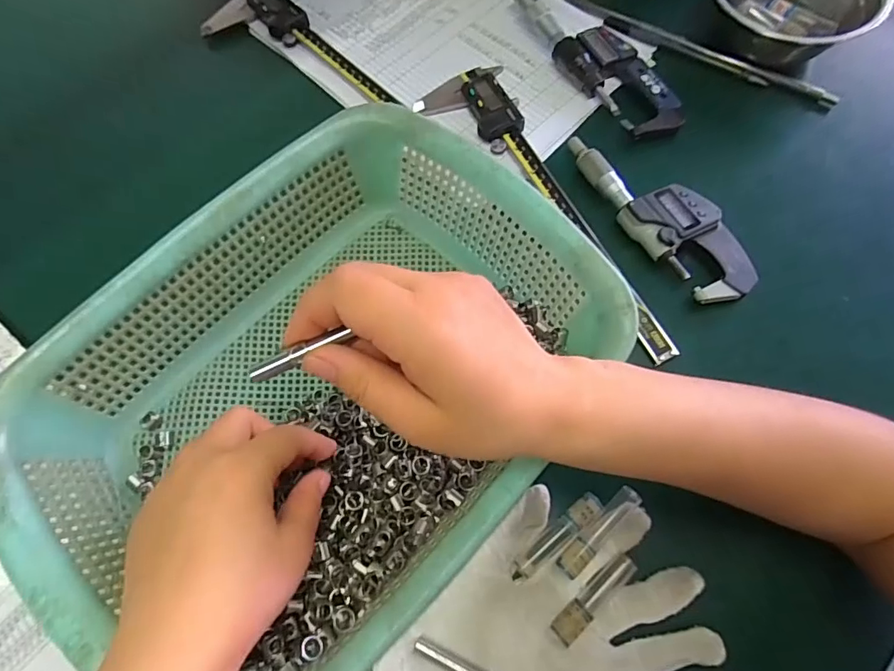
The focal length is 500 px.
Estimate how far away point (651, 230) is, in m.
0.339
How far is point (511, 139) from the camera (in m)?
0.355
